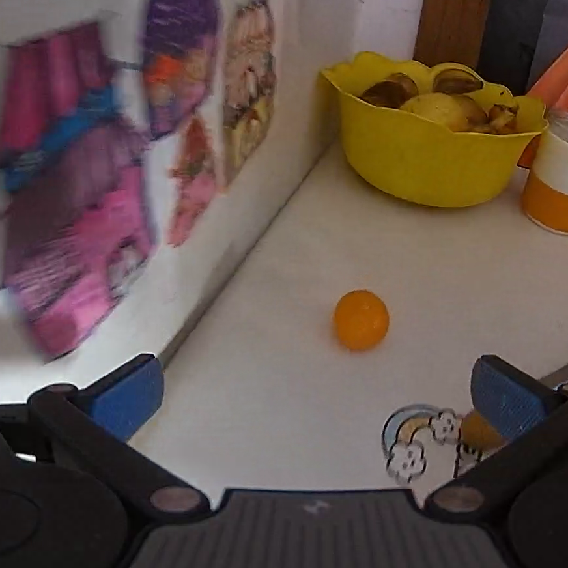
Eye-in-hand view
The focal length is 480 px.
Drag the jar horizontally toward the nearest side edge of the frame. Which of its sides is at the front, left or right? right
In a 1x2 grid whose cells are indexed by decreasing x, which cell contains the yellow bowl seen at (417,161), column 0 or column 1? column 0
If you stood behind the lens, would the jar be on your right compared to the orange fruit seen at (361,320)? yes
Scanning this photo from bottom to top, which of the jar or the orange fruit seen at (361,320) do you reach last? the jar
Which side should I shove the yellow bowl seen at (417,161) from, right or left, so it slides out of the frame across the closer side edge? left
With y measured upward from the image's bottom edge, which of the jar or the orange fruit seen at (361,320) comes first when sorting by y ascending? the orange fruit
